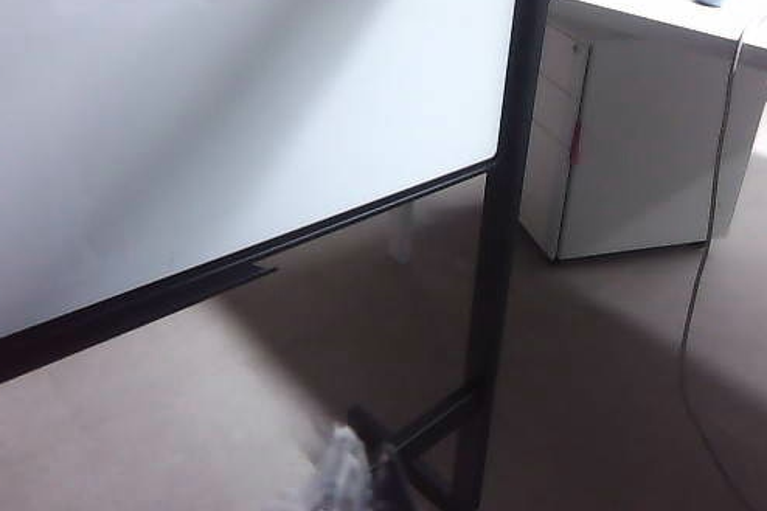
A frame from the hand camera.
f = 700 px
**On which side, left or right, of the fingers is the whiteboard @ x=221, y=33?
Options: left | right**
left

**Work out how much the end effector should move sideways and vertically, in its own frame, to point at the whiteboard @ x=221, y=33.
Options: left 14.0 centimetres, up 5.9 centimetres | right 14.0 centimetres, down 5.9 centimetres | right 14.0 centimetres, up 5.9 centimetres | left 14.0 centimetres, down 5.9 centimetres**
left 14.0 centimetres, down 5.9 centimetres

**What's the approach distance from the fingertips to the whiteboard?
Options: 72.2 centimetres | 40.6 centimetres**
40.6 centimetres

